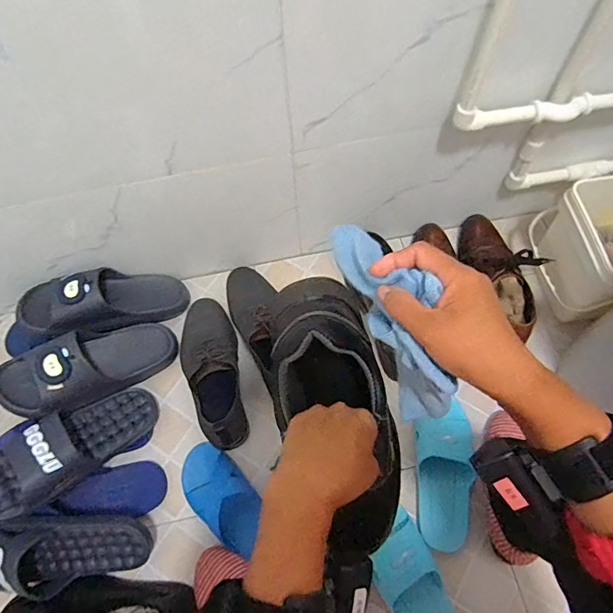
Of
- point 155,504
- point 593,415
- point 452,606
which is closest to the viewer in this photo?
point 593,415

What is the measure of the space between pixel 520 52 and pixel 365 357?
1.556ft

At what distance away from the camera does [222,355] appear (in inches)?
29.93

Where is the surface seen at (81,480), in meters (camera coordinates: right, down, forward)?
(-0.350, 0.270, 0.722)

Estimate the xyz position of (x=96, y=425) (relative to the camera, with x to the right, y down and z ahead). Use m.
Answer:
(-0.342, 0.195, 0.762)

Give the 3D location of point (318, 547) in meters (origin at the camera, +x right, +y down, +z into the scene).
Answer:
(0.008, 0.156, 0.297)

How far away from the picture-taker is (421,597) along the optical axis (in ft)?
2.216

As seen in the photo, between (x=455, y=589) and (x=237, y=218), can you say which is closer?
(x=455, y=589)

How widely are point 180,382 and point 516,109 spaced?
0.693 m

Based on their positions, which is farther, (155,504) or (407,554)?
(155,504)

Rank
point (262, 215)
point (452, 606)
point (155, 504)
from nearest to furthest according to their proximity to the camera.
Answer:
point (452, 606), point (155, 504), point (262, 215)

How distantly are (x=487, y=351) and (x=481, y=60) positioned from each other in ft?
1.527

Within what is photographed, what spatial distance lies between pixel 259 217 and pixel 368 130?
24.3 centimetres

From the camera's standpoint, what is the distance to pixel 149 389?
0.841 metres

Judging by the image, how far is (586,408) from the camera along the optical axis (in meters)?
0.299

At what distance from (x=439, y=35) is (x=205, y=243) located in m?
0.510

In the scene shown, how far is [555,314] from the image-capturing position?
87.0cm

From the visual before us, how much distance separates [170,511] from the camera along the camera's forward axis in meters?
0.773

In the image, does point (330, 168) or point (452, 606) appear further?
point (330, 168)

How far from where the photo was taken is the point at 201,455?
0.782 meters

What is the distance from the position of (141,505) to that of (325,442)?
1.828 ft

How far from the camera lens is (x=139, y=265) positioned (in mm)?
871

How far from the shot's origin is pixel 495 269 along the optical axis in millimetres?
830
